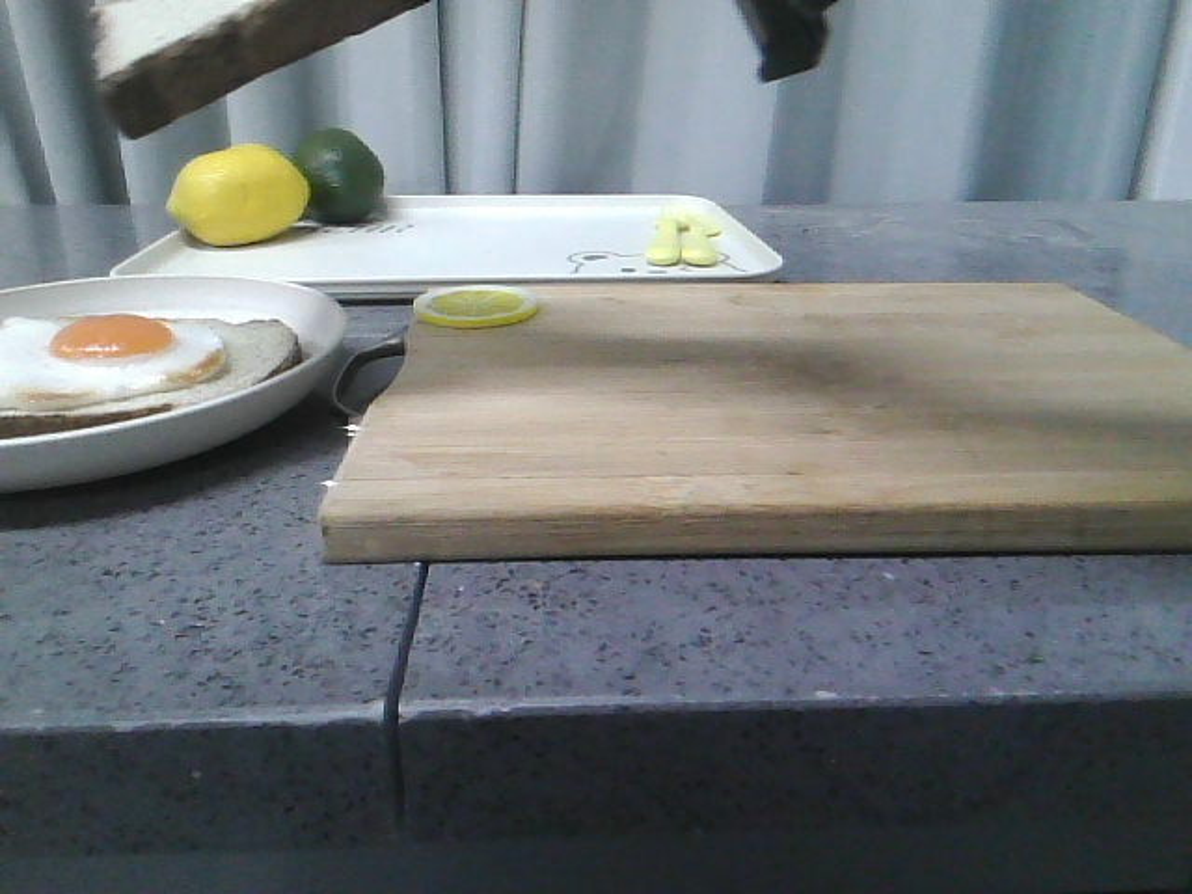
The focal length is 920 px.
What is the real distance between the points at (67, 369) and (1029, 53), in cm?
86.2
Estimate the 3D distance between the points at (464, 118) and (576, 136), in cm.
9.9
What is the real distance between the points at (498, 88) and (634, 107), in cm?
14.3
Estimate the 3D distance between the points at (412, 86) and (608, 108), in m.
0.17
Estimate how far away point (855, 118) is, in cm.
84.7
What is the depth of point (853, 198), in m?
0.87
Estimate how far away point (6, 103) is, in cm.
80.0
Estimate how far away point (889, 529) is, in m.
0.26
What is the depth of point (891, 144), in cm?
83.3
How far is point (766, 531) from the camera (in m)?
0.26
